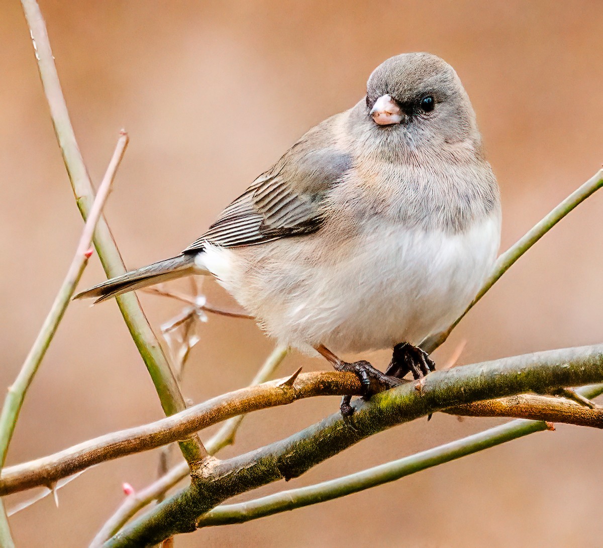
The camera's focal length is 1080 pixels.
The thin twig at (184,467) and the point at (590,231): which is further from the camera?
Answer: point at (590,231)
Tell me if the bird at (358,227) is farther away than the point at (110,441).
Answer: yes
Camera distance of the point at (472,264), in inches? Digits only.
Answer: 13.1
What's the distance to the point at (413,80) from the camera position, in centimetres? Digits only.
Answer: 33.3
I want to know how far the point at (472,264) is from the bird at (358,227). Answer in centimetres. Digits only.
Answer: 3.7
